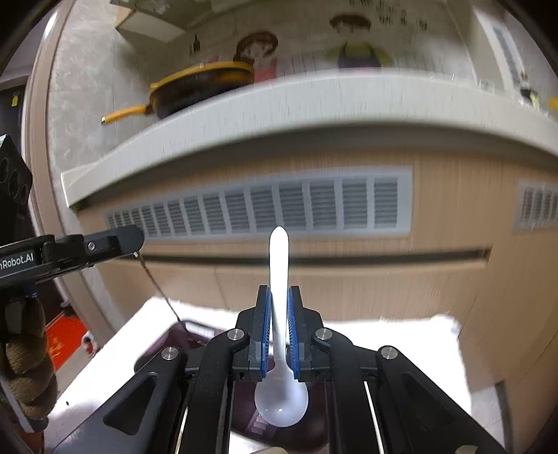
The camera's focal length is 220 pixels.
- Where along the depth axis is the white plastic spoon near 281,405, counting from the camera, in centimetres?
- ~10.2 centimetres
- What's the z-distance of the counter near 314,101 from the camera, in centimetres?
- ~18.4 centimetres
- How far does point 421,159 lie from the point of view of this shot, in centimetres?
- ~19.5 centimetres
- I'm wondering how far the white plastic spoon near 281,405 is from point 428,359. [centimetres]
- ~23.0 centimetres
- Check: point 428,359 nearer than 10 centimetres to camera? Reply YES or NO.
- NO
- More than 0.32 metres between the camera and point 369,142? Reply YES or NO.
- NO
